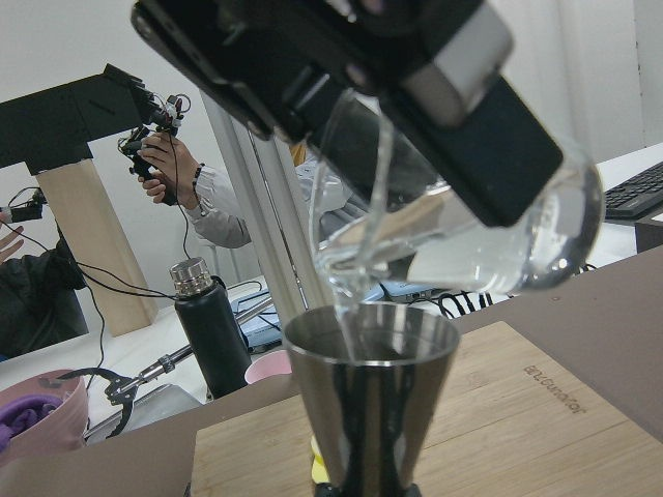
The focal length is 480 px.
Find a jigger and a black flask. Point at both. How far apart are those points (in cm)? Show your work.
Jigger: pixel (369, 403), depth ≈ 11.1 cm
Black flask: pixel (203, 310), depth ≈ 64.1 cm
Offset across the image ≈ 18.5 cm
Depth offset = 64.1 - 11.1 = 53.0 cm
Distance = √(offset across the image² + depth offset²) = √(18.5² + 53.0²) = 56.1 cm
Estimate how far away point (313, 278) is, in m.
0.491
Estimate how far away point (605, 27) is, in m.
1.922
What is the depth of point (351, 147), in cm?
16.5
